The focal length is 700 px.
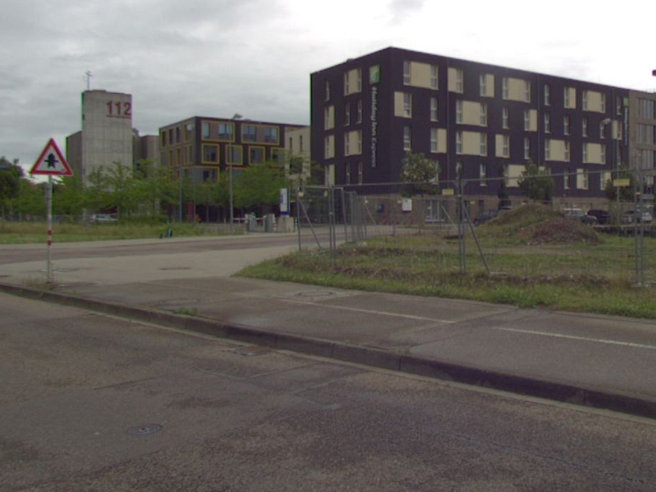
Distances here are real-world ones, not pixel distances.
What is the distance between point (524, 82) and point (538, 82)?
1.99 meters

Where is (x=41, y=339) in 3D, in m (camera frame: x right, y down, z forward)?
(-3.83, 1.22, 10.36)

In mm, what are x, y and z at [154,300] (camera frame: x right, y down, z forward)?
(-3020, 924, 13169)

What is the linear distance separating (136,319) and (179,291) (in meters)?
3.68

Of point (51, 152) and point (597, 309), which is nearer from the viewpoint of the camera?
point (597, 309)

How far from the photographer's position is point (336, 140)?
73.2 meters

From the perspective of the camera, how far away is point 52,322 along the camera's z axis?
39.4ft

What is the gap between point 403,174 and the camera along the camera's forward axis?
176 feet

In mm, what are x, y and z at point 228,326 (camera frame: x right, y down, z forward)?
(-1273, 1037, 9680)

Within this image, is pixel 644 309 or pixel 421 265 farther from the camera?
pixel 421 265

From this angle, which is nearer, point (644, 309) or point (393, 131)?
point (644, 309)

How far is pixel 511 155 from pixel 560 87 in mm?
11027

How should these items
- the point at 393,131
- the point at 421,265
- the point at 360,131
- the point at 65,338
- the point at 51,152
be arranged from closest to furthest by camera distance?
the point at 65,338
the point at 51,152
the point at 421,265
the point at 393,131
the point at 360,131

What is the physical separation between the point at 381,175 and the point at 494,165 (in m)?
13.2

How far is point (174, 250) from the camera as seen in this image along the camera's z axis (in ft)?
133

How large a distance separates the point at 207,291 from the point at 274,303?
253 centimetres

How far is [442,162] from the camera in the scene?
222ft

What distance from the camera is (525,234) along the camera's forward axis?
30.0 meters

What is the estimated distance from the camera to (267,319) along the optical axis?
1035 centimetres

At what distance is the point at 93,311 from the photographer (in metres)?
12.0

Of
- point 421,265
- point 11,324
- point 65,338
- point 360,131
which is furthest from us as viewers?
point 360,131

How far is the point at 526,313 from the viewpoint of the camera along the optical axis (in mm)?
9505

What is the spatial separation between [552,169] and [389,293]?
223 feet
